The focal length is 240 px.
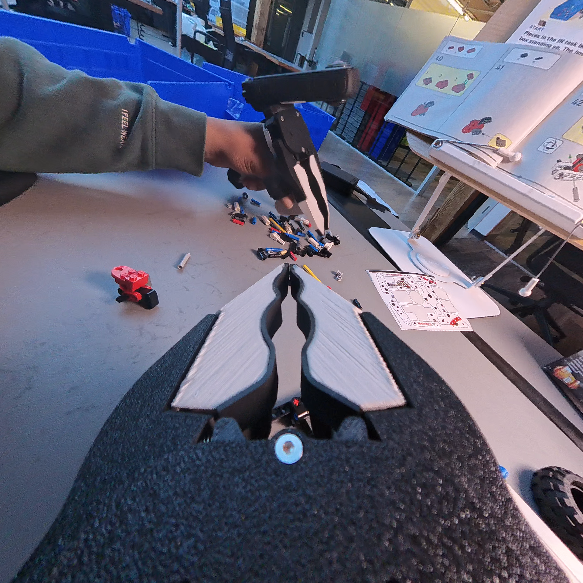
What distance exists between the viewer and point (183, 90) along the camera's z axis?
0.373 m

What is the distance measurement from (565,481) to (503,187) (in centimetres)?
30.1

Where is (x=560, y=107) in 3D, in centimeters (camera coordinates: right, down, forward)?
(31.0, -21.2, 28.2)

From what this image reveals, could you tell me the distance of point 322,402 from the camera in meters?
0.071

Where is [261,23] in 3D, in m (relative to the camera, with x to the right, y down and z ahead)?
(-0.513, -4.646, 4.236)

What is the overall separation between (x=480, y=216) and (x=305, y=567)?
13.411ft

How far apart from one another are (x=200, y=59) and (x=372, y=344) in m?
2.917

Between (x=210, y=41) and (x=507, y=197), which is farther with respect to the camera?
(x=210, y=41)

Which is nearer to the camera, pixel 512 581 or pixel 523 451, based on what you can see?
pixel 512 581

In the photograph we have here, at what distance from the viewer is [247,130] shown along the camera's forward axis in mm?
293

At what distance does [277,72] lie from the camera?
116.57 inches

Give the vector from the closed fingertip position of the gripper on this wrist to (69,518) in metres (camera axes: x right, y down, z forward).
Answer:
(-0.041, 0.056, -0.108)

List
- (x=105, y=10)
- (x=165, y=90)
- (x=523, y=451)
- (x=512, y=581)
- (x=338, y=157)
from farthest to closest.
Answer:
(x=338, y=157) → (x=105, y=10) → (x=165, y=90) → (x=523, y=451) → (x=512, y=581)

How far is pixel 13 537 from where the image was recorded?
0.108 meters

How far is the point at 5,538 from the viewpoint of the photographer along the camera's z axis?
0.107 meters

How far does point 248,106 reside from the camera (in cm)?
50.4

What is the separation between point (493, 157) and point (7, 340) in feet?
1.650

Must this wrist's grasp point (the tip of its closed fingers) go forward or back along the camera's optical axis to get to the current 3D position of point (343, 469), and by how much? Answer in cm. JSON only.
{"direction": "back", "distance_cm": 10.4}

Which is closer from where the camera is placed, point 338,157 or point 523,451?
point 523,451

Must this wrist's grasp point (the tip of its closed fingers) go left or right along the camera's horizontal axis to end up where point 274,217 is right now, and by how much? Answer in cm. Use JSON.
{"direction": "left", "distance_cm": 2.7}

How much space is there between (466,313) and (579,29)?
0.352m

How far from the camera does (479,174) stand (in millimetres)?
315

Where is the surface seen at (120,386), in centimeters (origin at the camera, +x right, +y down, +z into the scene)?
(-11.3, 6.2, 16.1)

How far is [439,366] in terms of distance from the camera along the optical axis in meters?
0.273

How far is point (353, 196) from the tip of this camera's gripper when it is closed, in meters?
0.496

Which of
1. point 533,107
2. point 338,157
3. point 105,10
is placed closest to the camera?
point 533,107

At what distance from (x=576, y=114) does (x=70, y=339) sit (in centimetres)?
53.4
